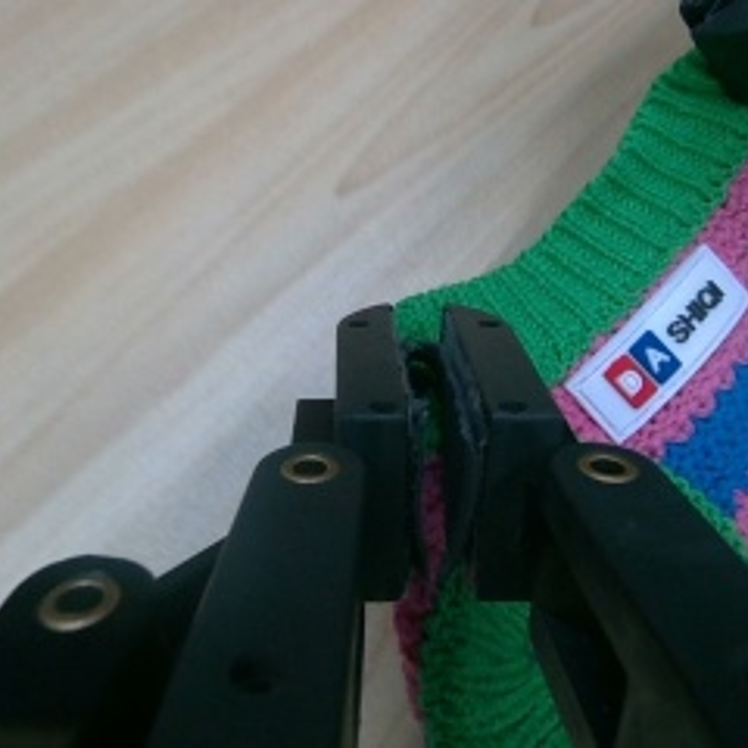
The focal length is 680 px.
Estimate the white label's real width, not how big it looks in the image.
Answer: A grasp on the white label requires a jaw opening of about 1.3 cm.
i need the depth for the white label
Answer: The distance from the camera to the white label is 10.9 cm.
